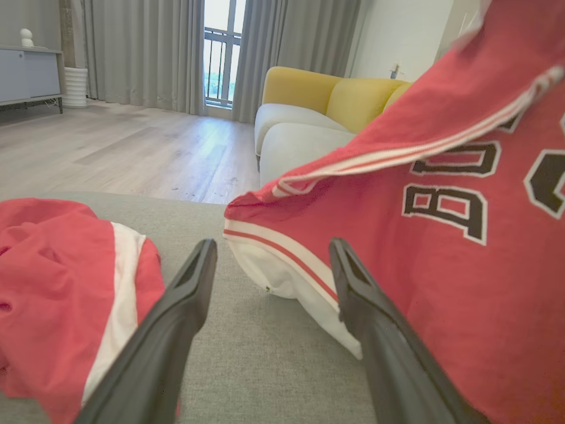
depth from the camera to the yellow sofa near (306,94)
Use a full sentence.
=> Relative to the camera, the yellow sofa near (306,94) sits at a depth of 265.0 cm.
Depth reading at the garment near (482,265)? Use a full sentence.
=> The camera's distance to the garment near (482,265) comes out to 15.5 cm.
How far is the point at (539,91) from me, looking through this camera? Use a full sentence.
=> The camera sees the point at (539,91) at a depth of 15.7 cm.
